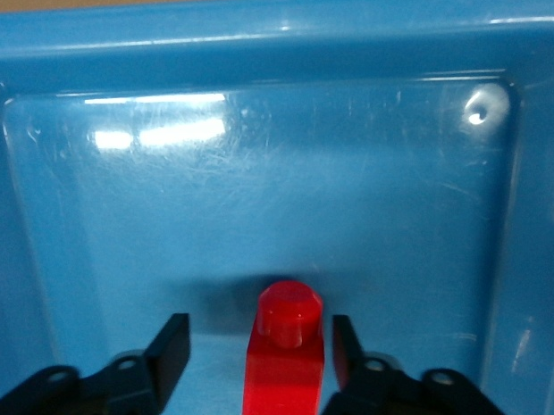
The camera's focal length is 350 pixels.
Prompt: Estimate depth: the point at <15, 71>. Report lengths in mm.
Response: 126

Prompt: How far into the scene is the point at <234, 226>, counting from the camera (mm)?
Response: 154

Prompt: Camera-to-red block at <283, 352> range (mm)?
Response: 133

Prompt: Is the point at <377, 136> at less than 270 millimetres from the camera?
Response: Yes

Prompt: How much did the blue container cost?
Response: Can't tell from the photo

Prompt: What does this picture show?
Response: A red block-like object with a rounded knob on its end sits between two black gripper fingers, above a shiny, scuffed blue tray.

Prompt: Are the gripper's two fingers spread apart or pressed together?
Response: Spread apart

